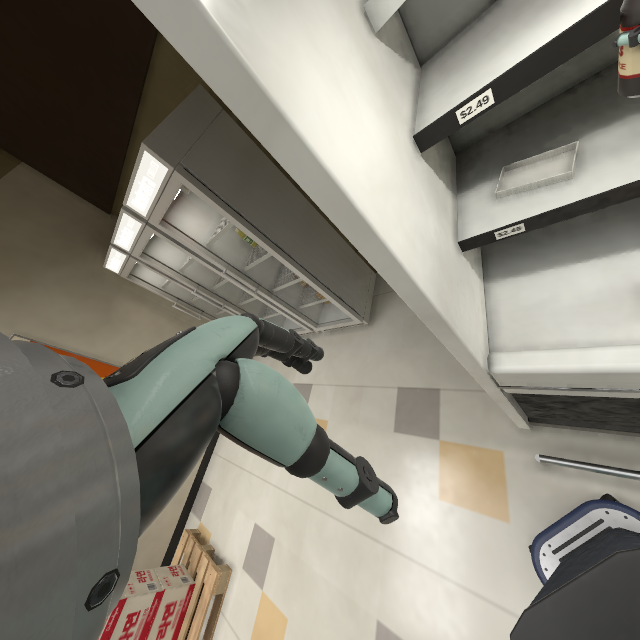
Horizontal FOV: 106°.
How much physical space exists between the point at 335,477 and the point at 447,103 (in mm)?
729

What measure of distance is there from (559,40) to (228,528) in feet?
10.85

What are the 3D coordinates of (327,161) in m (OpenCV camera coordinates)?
(0.009, -0.193, 0.295)

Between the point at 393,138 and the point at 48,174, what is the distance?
3.53 metres

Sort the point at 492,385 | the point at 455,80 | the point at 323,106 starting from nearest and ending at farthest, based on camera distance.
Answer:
the point at 323,106
the point at 455,80
the point at 492,385

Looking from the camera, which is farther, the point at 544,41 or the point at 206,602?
the point at 206,602

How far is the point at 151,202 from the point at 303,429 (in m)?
1.87

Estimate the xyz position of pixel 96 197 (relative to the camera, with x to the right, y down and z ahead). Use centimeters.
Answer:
(-230.2, -126.2, 249.3)

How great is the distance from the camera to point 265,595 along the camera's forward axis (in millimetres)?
1733

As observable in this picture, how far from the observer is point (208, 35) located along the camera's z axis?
0.21 m

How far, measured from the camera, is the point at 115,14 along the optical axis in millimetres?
1236

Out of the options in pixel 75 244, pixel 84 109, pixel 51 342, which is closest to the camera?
pixel 84 109

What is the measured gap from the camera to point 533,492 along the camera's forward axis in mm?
1112

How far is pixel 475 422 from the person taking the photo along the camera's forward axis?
1382 millimetres

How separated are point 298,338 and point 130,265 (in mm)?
2782

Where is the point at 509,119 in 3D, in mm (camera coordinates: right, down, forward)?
(610, -645, 779)

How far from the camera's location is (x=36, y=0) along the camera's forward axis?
1.26 metres

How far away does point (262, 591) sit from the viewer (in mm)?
1763

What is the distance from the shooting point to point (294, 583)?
1637 millimetres

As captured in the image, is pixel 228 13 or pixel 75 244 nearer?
pixel 228 13

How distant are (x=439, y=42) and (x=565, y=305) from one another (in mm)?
824

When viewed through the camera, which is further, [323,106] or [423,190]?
[423,190]

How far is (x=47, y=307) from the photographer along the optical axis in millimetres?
2257
